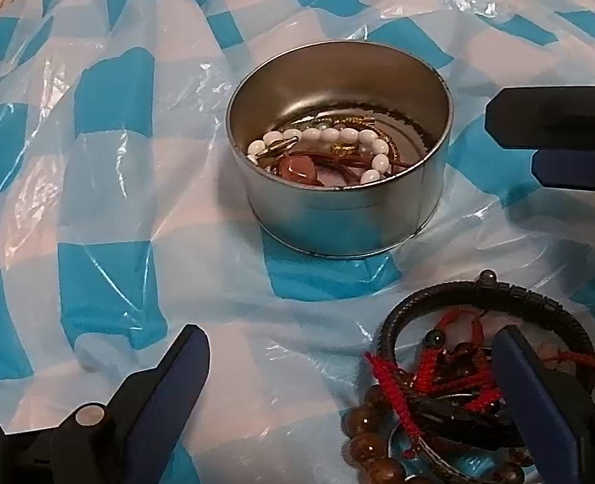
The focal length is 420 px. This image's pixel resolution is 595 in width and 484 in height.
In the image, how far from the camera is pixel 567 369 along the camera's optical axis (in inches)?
4.86

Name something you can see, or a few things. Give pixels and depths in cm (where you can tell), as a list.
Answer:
- blue checked plastic sheet (12, 200): 18.9 cm
- round metal tin (343, 176)
- white bead bracelet (330, 141)

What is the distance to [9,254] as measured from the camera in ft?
0.58

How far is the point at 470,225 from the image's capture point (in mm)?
176

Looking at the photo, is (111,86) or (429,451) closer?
(429,451)

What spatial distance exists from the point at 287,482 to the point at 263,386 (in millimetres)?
38

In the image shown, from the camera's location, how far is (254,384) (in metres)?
0.15

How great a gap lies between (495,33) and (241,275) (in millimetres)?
216

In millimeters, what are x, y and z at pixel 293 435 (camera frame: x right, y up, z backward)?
(-3, -66, -133)

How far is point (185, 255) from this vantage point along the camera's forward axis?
7.43 inches

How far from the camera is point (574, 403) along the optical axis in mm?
70

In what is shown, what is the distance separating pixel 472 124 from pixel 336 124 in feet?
0.24

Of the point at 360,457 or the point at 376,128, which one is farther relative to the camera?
the point at 376,128

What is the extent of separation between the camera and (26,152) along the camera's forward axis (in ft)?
0.67

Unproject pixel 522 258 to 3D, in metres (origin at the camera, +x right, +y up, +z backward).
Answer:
(0.098, -0.008, -0.163)

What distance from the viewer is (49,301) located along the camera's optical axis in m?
0.17

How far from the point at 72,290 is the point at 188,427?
86mm
